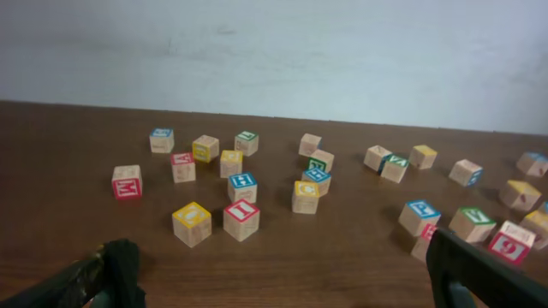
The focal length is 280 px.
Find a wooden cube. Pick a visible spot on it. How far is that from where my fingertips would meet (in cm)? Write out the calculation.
Where the fingertips would meet: at (271, 253), depth ~ 9.5 cm
Wooden cube: at (242, 213), depth ~ 31.1 cm
Ahead = object depth - fingertip depth = 31.1 - 9.5 = 21.6 cm
Right of the fingertips ~ -3.4 cm
Down from the fingertips ~ 3.2 cm
Distance = sqrt(ahead**2 + right**2 + down**2) = sqrt(21.6**2 + (-3.4)**2 + 3.2**2) = 22.1 cm
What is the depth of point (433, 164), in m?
0.51
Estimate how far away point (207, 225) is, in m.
0.31
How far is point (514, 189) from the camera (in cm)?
41.5
